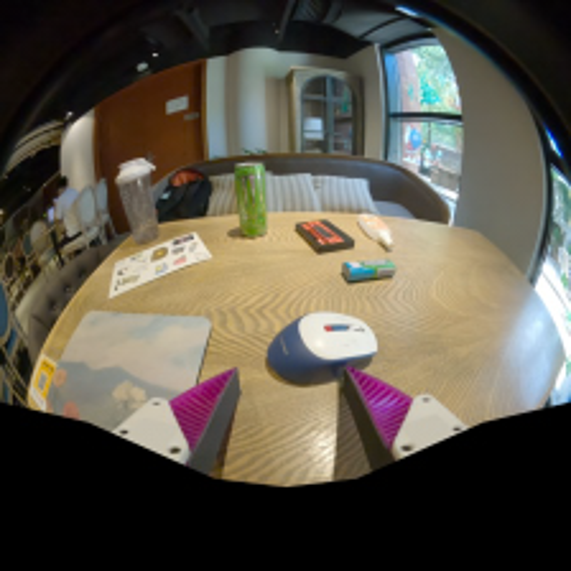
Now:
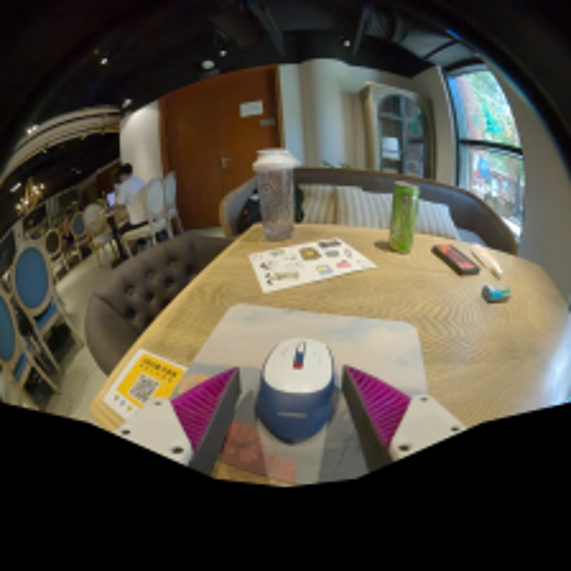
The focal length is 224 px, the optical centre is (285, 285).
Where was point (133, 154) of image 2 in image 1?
[71, 165]
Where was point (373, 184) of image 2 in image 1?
[284, 167]
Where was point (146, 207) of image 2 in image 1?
[79, 218]
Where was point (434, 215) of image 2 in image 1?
[347, 190]
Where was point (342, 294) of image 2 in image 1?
[161, 292]
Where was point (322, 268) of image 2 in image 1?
[159, 268]
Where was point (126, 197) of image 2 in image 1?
[62, 211]
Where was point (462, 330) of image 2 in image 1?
[280, 323]
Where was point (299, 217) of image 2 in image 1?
[203, 211]
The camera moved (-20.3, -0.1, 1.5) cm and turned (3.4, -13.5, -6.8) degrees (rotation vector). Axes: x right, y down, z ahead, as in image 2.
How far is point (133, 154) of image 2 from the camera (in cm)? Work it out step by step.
Same point in image 1: (71, 165)
Lens distortion: too large to triangulate
Depth by eye ≈ 256.4 cm
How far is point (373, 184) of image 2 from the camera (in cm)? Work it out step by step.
Same point in image 1: (284, 167)
Lens distortion: too large to triangulate
Depth by eye ≈ 132.1 cm
